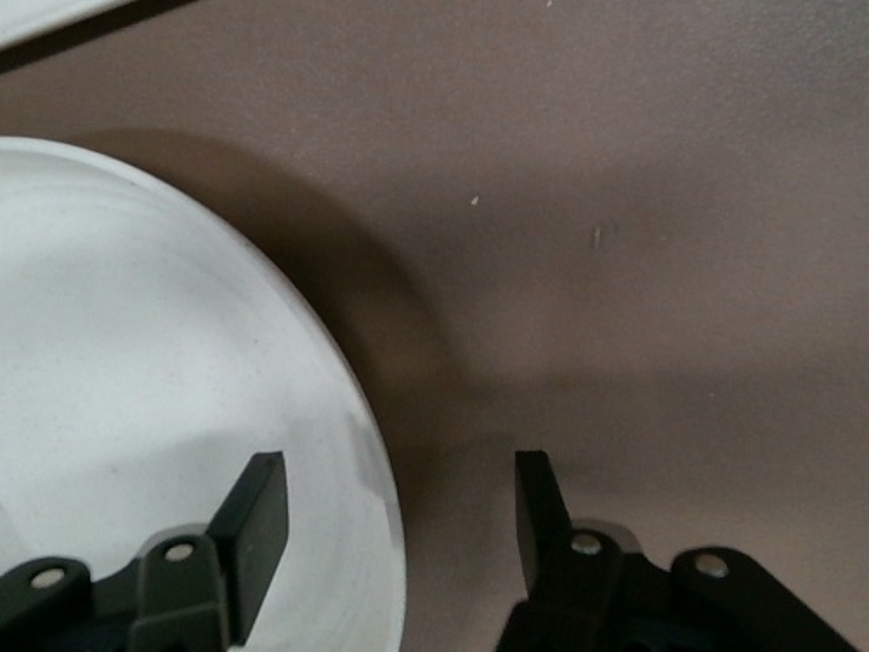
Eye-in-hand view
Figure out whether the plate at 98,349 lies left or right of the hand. left
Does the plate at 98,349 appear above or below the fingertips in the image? above
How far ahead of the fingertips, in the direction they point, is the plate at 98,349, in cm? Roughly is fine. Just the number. 3
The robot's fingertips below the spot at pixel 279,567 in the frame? no
